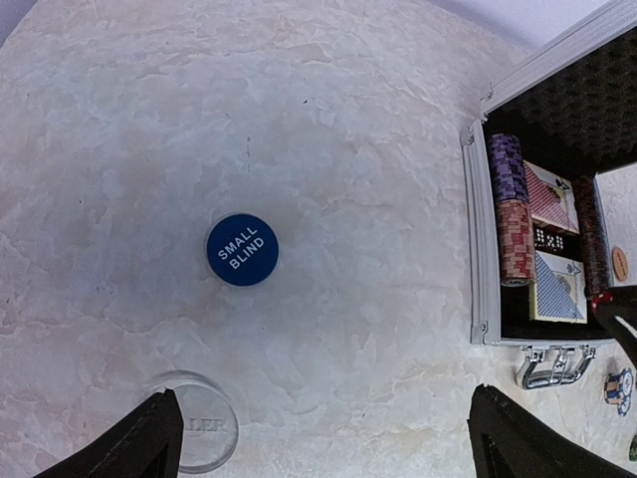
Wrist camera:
At what distance from the camera does the blue SMALL BLIND disc at column 242, row 249 appear (mm)? 230 mm
At what distance from the camera does the blue deck at column 556, row 288 appear (mm)? 274 mm
At what distance from the camera does the red card deck at column 545, row 195 appear (mm)? 305 mm
At what distance from the camera does pixel column 391, row 414 appear (mm)? 227 mm
At what distance from the camera does pixel column 146, row 336 appear (mm)? 199 mm
At what distance from the camera does pixel column 555, row 284 appear (mm)? 275 mm
closest to cam between pixel column 333, row 418 and pixel column 517, row 315? pixel column 333, row 418
